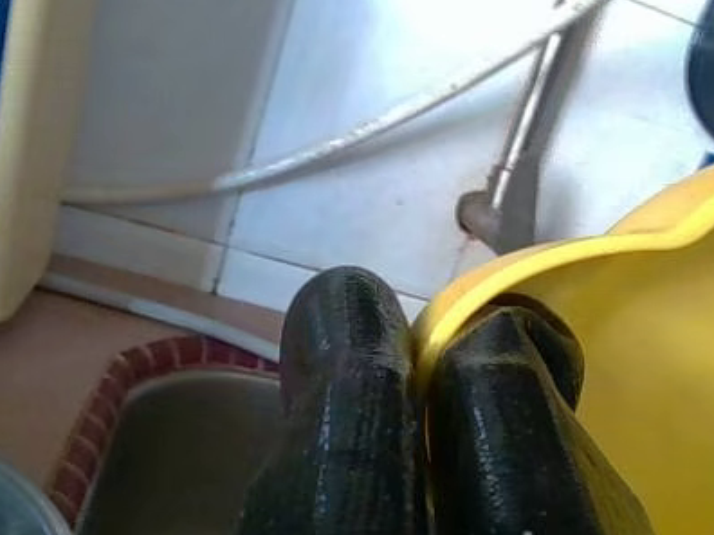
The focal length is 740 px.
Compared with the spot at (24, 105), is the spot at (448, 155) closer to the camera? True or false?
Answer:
false
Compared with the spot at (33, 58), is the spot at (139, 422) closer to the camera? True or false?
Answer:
false
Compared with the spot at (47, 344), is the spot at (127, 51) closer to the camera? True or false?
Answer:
false
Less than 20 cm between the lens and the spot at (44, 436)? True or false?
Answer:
false
